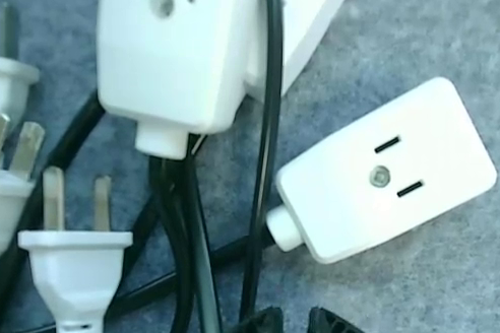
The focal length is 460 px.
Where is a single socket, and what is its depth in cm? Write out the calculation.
Location: (390, 181)
Edges: (270, 232), (474, 127)
Apparent size = sqrt((474 - 270)**2 + (232 - 127)**2) = 229 px
True size ~ 5.7 cm
Distance from the camera = focal length * true size / apparent size = 460 * 5.7 / 229 = 11.4 cm
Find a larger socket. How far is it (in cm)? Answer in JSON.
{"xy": [172, 59], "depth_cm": 9.9}
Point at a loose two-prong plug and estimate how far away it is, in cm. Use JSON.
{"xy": [73, 262], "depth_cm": 10.6}
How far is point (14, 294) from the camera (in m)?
0.13
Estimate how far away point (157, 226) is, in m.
0.13
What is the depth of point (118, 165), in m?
0.13
